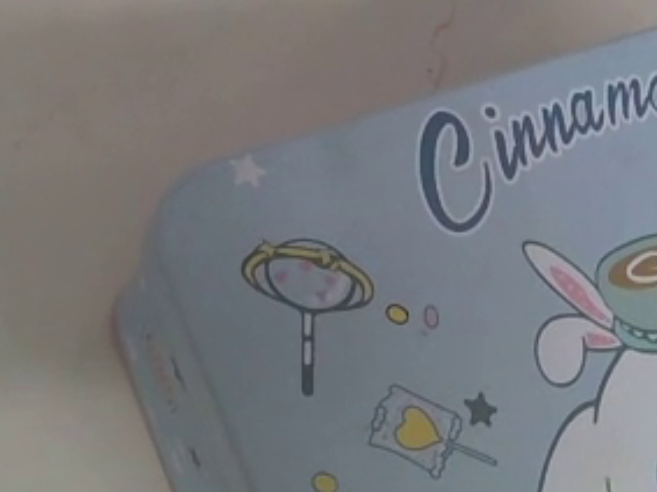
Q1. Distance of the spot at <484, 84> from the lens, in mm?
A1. 179

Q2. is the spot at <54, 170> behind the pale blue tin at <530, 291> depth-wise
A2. Yes

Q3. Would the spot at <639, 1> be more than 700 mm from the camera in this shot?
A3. No

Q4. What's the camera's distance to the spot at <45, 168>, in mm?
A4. 221

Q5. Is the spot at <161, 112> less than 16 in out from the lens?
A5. Yes

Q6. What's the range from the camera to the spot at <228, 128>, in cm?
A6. 24.0

